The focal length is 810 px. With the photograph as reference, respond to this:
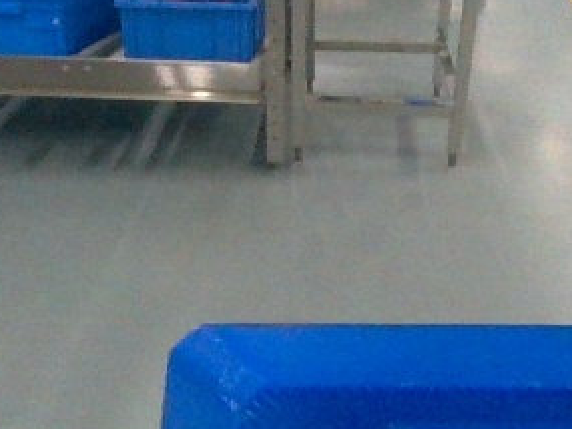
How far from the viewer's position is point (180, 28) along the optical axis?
2094 mm

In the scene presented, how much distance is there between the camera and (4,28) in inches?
85.16

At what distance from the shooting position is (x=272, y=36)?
2173 mm

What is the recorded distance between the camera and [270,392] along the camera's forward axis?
0.197 ft
